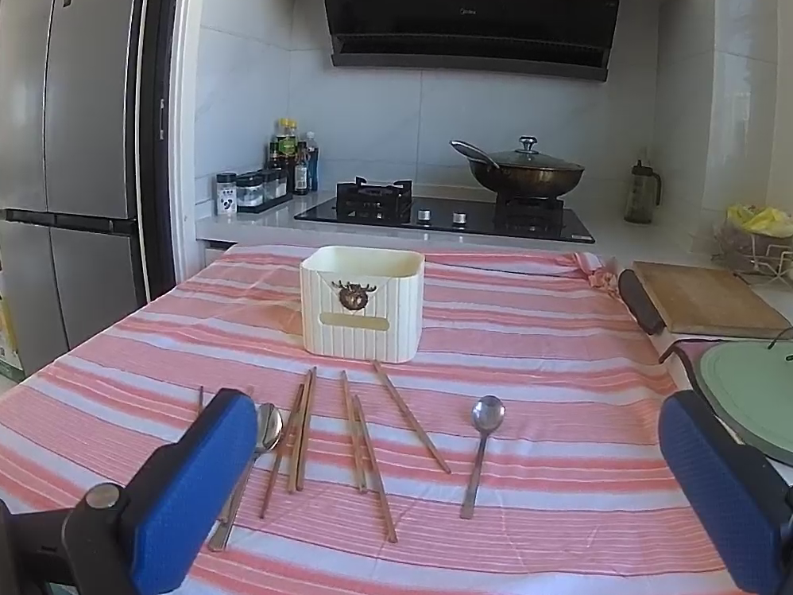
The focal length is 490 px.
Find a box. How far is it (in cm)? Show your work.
Pixel: (360, 297)
Endpoints: (301, 300), (422, 307)
Size in pixels = sqrt((422 - 301)^2 + (307 - 300)^2) = 121 px
Actual size: about 16.5 cm
Depth = focal length * actual size / size in pixels = 490 * 16.5 / 121 = 66.8 cm
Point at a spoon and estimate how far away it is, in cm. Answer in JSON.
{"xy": [488, 412], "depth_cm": 52.4}
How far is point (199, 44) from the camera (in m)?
1.03
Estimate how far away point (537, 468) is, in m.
0.46
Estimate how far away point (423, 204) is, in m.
1.45
